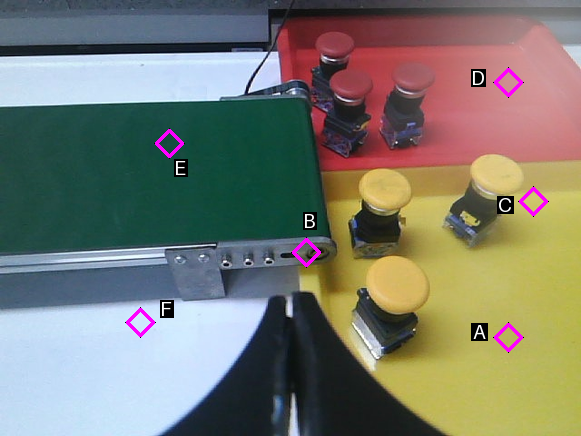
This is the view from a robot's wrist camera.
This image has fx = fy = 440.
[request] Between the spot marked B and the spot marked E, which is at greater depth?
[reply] The spot marked E.
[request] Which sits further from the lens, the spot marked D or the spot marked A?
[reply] The spot marked D.
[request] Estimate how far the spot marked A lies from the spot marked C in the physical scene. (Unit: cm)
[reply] 14.5 centimeters.
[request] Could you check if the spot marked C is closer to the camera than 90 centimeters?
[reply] Yes.
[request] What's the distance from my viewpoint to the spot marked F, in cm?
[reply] 33.6 centimeters.
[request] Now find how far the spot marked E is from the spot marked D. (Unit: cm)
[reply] 40.5 centimeters.
